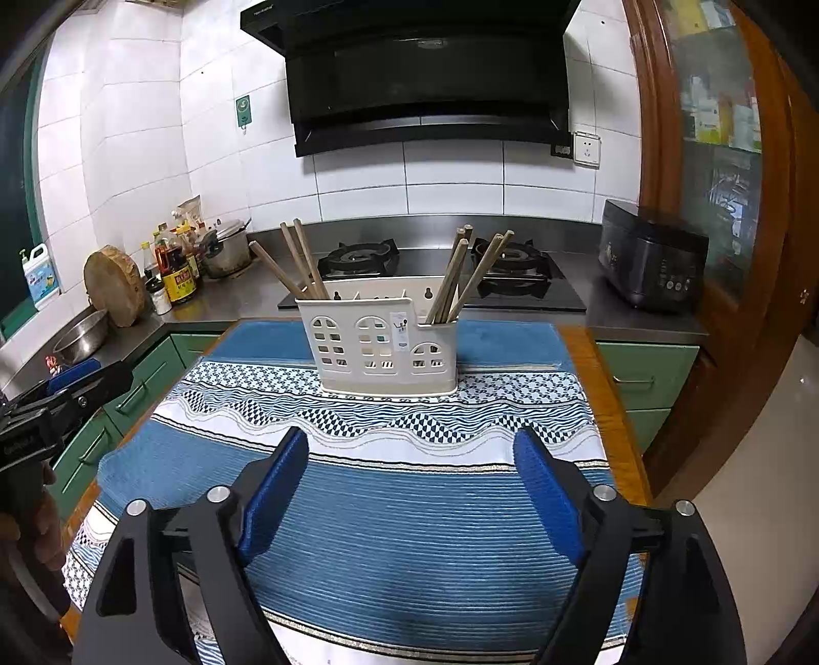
Is the white utensil holder at pixel (373,345) less wide than 4 in?
Answer: No.
To bring the black range hood over to the white utensil holder at pixel (373,345), does the robot need to move it down or up in the image?
Answer: Down.
Depth from the camera, the black range hood as reference: is the white utensil holder at pixel (373,345) closer or farther?
Answer: Closer.
